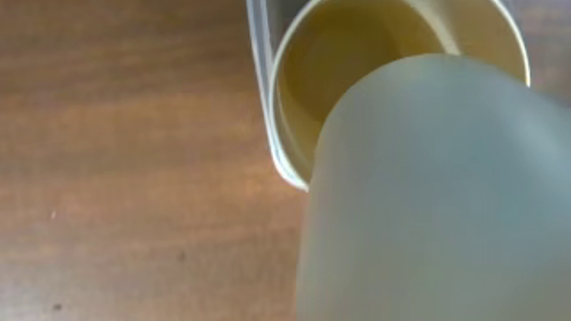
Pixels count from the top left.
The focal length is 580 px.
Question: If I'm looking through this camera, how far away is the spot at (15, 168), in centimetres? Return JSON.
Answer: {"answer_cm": 37.5}

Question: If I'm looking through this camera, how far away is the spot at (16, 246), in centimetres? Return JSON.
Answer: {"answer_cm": 38.3}

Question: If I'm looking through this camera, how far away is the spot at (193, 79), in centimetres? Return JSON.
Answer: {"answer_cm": 37.0}

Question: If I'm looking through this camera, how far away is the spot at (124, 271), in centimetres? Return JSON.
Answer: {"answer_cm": 38.7}

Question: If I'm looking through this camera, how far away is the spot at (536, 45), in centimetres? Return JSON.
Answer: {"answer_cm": 37.4}

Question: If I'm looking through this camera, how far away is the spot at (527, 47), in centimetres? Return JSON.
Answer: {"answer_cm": 37.4}

